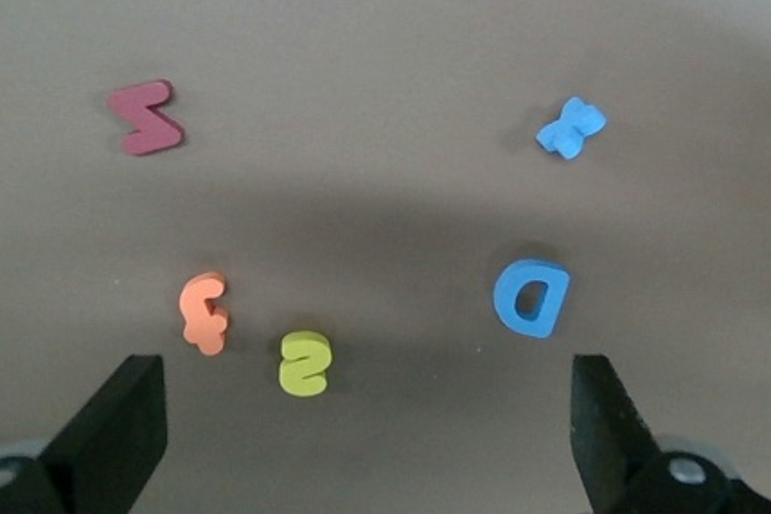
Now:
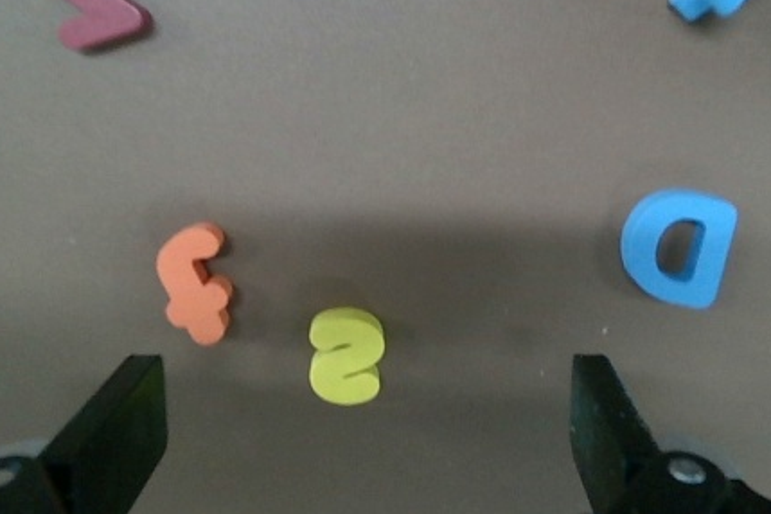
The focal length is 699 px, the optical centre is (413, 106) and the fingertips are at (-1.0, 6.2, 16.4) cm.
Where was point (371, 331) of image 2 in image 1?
[323, 348]
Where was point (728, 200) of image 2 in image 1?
[564, 269]
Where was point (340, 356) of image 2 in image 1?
[301, 364]
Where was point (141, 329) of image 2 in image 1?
[162, 345]
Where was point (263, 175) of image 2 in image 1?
[255, 240]
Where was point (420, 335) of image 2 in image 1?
[355, 351]
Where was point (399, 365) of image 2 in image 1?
[340, 371]
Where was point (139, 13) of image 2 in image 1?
[178, 132]
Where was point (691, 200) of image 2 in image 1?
[540, 268]
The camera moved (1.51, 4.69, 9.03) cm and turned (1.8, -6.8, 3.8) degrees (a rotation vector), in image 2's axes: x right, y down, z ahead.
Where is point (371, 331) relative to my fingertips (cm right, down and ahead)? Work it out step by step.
Match in image 1: (323, 348)
Lens distortion: small
With the camera's turn undone = (323, 348) rotated by (-1.8, 6.8, -3.8) degrees = (423, 374)
Disparity in x = 423 − 371 = 52 px
Pixels from centre = 423 − 413 = 10 px
Depth = (focal length × move right − pixels from centre × move ahead) ÷ disparity = (699 × 1.51 − 10 × 9.03) ÷ 52 = (1055.49 − 90.3) ÷ 52 = 965.19 ÷ 52 = 18.6 cm
Right of the camera = (x − centre x) × depth ÷ focal length = (371 − 413) × 18.6 ÷ 699 = -1.1 cm
Down from the camera = (y − centre y) × depth ÷ focal length = (331 − 106) × 18.6 ÷ 699 = 6.0 cm
From the fingertips = (right, down, depth) − fingertips = (-1.1, 6.0, 18.6) − (-1.0, 6.2, 16.4) = (-0.1, -0.2, 2.2) cm
Would the fingertips close on that exact spot? no
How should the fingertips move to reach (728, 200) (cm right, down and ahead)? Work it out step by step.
Match in image 1: (564, 269)
Lens distortion: small
With the camera's turn undone = (564, 269) rotated by (-1.8, 6.8, -3.8) degrees = (667, 285)
Disparity in y = 285 − 200 = 85 px
Pixels from centre = 285 − 106 = 179 px
Depth = (focal length × move down − pixels from centre × move ahead) ÷ disparity = (699 × 4.69 − 179 × 9.03) ÷ 85 = (3278.31 − 1616.37) ÷ 85 = 1661.94 ÷ 85 = 19.6 cm
Right of the camera = (x − centre x) × depth ÷ focal length = (728 − 413) × 19.6 ÷ 699 = 8.8 cm
Down from the camera = (y − centre y) × depth ÷ focal length = (200 − 106) × 19.6 ÷ 699 = 2.6 cm
From the fingertips = (right, down, depth) − fingertips = (8.8, 2.6, 19.6) − (-1.0, 6.2, 16.4) = (9.8, -3.6, 3.2) cm
Would the fingertips close on that exact spot? no
